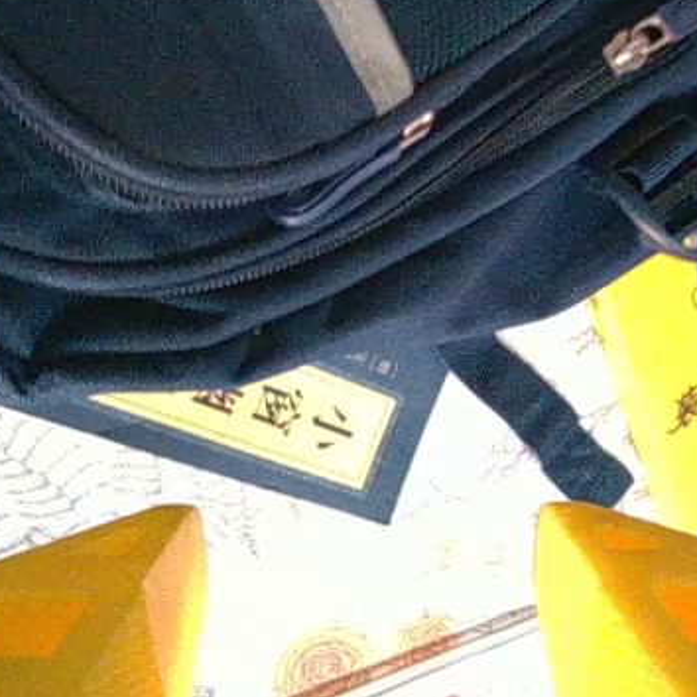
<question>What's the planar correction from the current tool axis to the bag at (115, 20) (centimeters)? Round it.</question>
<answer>left by 4 cm, up by 5 cm</answer>
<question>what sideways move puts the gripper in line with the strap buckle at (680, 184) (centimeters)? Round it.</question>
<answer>right by 8 cm</answer>
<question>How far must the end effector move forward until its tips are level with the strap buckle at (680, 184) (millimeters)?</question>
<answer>111 mm</answer>
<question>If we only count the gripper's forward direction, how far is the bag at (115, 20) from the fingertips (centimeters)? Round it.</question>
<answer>7 cm</answer>
